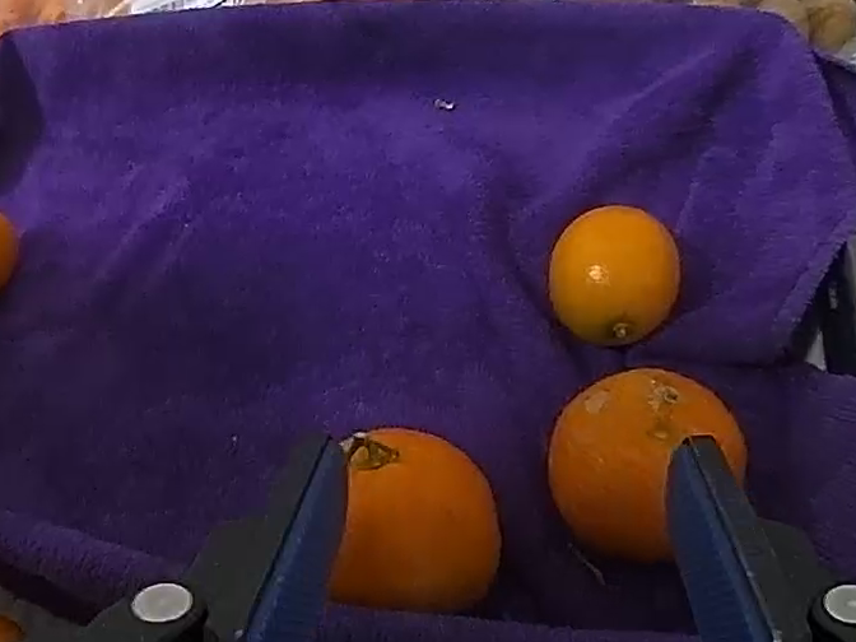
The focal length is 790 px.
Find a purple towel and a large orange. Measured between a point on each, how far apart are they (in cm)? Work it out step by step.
Purple towel: pixel (289, 222), depth ≈ 23.9 cm
Large orange: pixel (615, 435), depth ≈ 15.0 cm
Gap in the image plane ≈ 10.0 cm
Depth gap = 23.9 - 15.0 = 8.9 cm
Total distance = sqrt(gap in the image plane^2 + depth gap^2) = sqrt(10.0^2 + 8.9^2) = 13.4 cm
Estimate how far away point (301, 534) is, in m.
0.089
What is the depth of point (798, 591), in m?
0.077
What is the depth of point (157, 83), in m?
0.287
